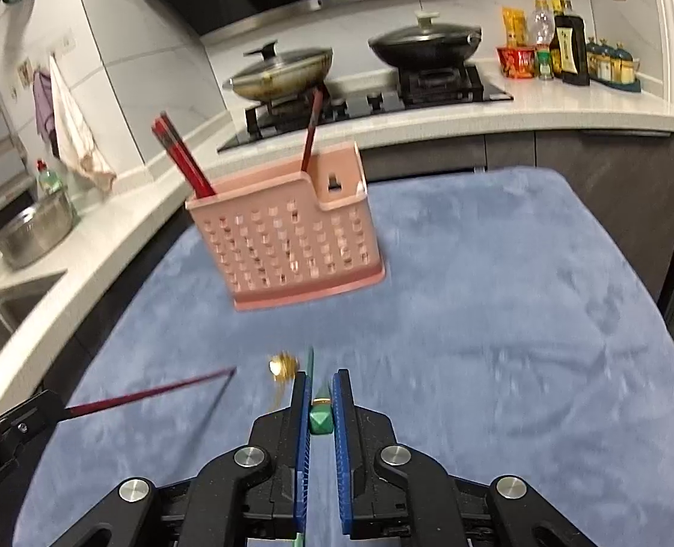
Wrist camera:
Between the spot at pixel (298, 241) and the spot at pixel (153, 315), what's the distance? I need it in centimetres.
26.2 centimetres
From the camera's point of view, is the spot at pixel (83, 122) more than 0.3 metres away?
Yes
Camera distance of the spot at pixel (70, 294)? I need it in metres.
0.487 metres
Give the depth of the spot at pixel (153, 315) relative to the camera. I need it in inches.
19.2 inches
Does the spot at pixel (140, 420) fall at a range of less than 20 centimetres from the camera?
No
